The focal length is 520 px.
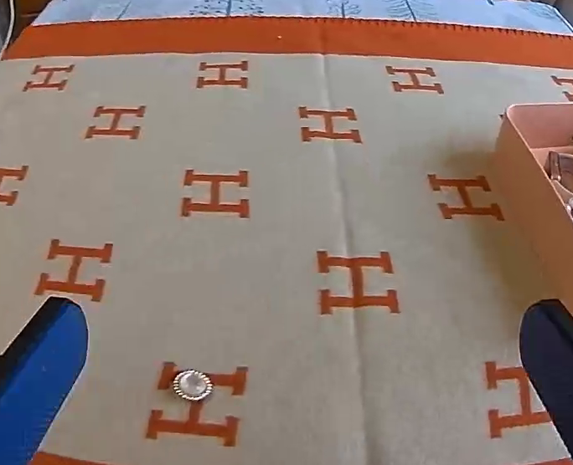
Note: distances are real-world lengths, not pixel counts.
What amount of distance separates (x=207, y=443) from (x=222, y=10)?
45.9cm

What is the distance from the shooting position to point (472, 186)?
355mm

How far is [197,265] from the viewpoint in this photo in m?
0.311

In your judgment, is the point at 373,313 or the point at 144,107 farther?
the point at 144,107

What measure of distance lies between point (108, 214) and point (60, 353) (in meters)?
0.250

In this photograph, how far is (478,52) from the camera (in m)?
0.481

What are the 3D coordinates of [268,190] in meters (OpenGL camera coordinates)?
(-0.012, 0.029, -0.353)

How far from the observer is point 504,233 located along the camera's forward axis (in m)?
0.326

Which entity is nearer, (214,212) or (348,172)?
(214,212)

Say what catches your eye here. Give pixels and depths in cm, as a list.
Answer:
- blanket (268, 260): 31.4 cm

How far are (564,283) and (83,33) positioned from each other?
51.6 cm

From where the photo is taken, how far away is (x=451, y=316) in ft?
0.942

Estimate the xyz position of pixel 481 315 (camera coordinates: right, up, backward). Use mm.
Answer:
(113, -51, -286)

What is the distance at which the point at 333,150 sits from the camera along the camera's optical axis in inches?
14.95

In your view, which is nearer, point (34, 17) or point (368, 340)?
point (368, 340)

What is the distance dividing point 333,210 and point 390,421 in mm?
148

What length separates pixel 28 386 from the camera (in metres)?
0.087

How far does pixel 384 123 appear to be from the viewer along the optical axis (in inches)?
15.84
